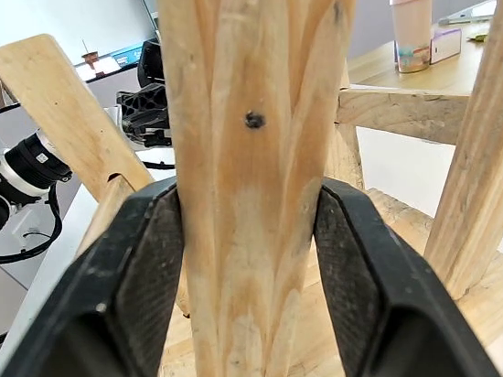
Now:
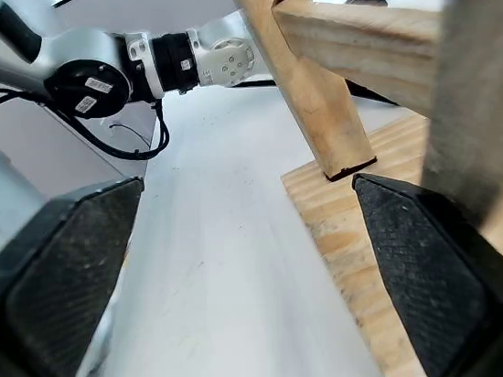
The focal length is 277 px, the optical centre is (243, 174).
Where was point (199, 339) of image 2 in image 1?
out of view
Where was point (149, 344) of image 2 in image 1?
out of view
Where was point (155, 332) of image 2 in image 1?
out of view
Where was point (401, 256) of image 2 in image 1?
on the gripper
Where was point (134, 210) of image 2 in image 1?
on the gripper
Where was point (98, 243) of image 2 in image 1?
on the gripper
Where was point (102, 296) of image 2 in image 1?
on the gripper
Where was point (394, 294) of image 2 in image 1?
on the gripper
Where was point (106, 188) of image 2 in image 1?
on the gripper
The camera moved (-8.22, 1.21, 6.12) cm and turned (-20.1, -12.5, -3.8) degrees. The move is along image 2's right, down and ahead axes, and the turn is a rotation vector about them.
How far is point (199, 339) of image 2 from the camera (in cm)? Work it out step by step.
In image 1: out of view, so can't triangulate
Estimated depth ≈ 19.3 cm
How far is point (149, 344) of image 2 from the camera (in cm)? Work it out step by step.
In image 1: out of view, so can't triangulate
Estimated depth ≈ 20.6 cm
